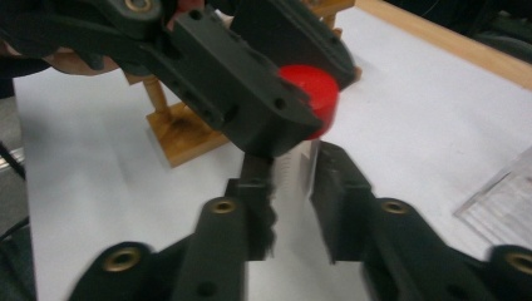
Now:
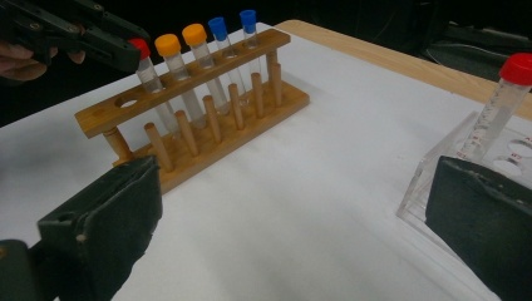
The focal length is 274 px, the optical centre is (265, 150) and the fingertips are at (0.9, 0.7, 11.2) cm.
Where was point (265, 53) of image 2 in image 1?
[323, 16]
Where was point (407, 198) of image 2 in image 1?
[473, 201]
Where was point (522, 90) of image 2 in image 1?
out of view
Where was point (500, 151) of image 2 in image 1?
out of view
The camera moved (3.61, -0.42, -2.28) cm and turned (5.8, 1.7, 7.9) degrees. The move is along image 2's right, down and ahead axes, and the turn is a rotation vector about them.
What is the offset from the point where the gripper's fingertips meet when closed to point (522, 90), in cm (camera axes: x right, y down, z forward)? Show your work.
Same point in image 1: out of view, so can't triangulate
Estimated depth ≈ 16.9 cm
Right of the camera = (x − centre x) × depth ÷ focal length = (522 − 265) × 16.9 ÷ 274 = 15.9 cm
Down from the camera = (y − centre y) × depth ÷ focal length = (90 − 150) × 16.9 ÷ 274 = -3.7 cm
Offset = (right, down, depth) − fingertips = (15.9, -3.7, 16.9) − (0.9, 0.7, 11.2) = (15.0, -4.4, 5.7) cm
Between the fingers? no
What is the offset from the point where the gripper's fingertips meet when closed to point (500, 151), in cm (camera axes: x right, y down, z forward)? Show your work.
Same point in image 1: out of view, so can't triangulate
Estimated depth ≈ 19.1 cm
Right of the camera = (x − centre x) × depth ÷ focal length = (500 − 265) × 19.1 ÷ 274 = 16.4 cm
Down from the camera = (y − centre y) × depth ÷ focal length = (151 − 150) × 19.1 ÷ 274 = 0.1 cm
Offset = (right, down, depth) − fingertips = (16.4, 0.1, 19.1) − (0.9, 0.7, 11.2) = (15.5, -0.6, 7.9) cm
Between the fingers? no
